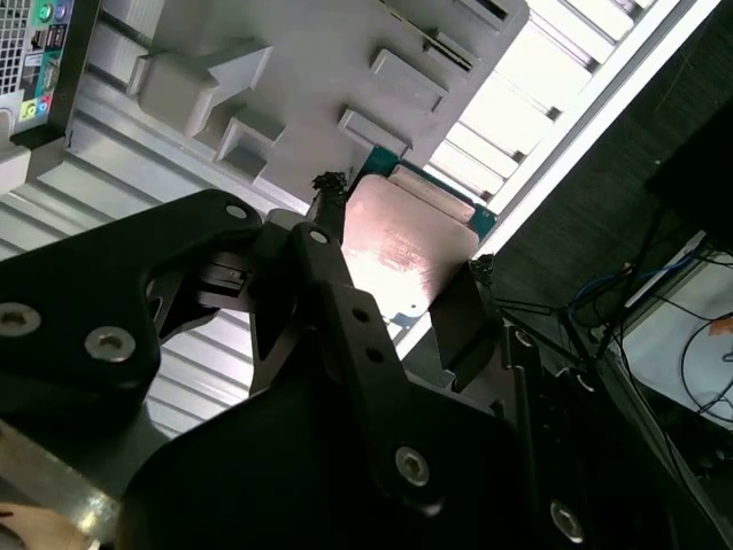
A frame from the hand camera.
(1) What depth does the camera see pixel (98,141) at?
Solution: 37.1 cm.
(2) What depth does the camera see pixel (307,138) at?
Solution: 35.5 cm.
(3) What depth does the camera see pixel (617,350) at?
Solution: 118.7 cm.
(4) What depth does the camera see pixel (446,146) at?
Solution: 36.0 cm.
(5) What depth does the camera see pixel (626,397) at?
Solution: 112.0 cm.
